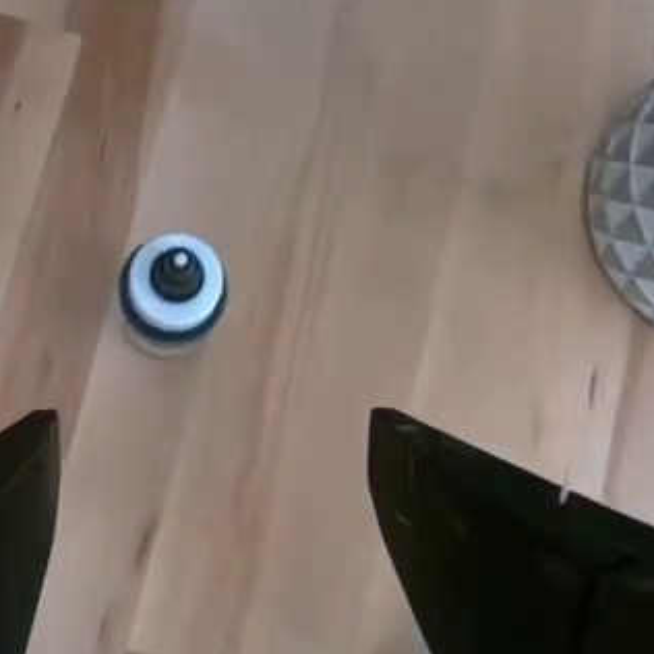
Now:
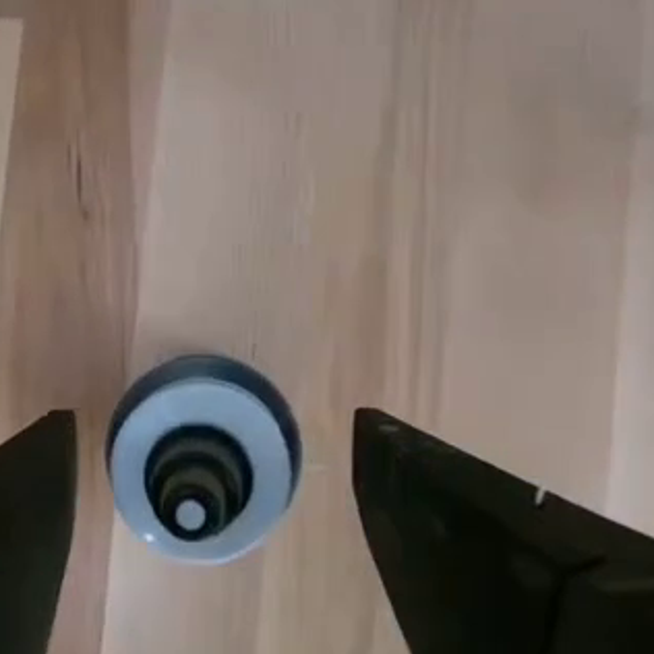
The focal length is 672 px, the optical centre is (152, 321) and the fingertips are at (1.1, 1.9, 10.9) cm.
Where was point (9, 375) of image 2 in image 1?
[31, 270]
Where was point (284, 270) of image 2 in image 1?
[229, 234]
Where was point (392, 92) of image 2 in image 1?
[315, 133]
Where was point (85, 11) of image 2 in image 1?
[126, 38]
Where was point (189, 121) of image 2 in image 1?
[183, 124]
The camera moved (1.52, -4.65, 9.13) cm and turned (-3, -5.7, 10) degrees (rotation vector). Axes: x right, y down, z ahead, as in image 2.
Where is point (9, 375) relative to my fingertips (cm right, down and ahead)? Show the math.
Same point in image 1: (31, 270)
Lens distortion: small
With the camera's turn undone = (31, 270) rotated by (3, 5.7, -10) degrees = (88, 251)
Disparity in y = 251 − 375 = -124 px
Pixels from centre = 251 − 321 = -70 px
Depth = (focal length × move down − pixels from centre × move ahead) ÷ disparity = (672 × (-4.65) − (-70) × 9.13) ÷ (-124) = (-3124.8 − (-639.1)) ÷ (-124) = -2485.7 ÷ (-124) = 20.0 cm
Right of the camera = (x − centre x) × depth ÷ focal length = (9 − 152) × 20.0 ÷ 672 = -4.3 cm
Down from the camera = (y − centre y) × depth ÷ focal length = (375 − 321) × 20.0 ÷ 672 = 1.6 cm
From the fingertips = (right, down, depth) − fingertips = (-4.3, 1.6, 20.0) − (1.1, 1.9, 10.9) = (-5.4, -0.3, 9.1) cm
Between the fingers? no
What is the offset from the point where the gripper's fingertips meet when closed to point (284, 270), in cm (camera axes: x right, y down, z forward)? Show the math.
Same point in image 1: (229, 234)
Lens distortion: small
With the camera's turn undone = (229, 234) rotated by (3, 5.7, -10) degrees = (278, 178)
Disparity in y = 178 − 270 = -92 px
Pixels from centre = 178 − 321 = -143 px
Depth = (focal length × move down − pixels from centre × move ahead) ÷ disparity = (672 × (-4.65) − (-143) × 9.13) ÷ (-92) = (-3124.8 − (-1305.59)) ÷ (-92) = -1819.21 ÷ (-92) = 19.8 cm
Right of the camera = (x − centre x) × depth ÷ focal length = (284 − 152) × 19.8 ÷ 672 = 3.9 cm
Down from the camera = (y − centre y) × depth ÷ focal length = (270 − 321) × 19.8 ÷ 672 = -1.5 cm
From the fingertips = (right, down, depth) − fingertips = (3.9, -1.5, 19.8) − (1.1, 1.9, 10.9) = (2.8, -3.4, 8.9) cm
Between the fingers? no
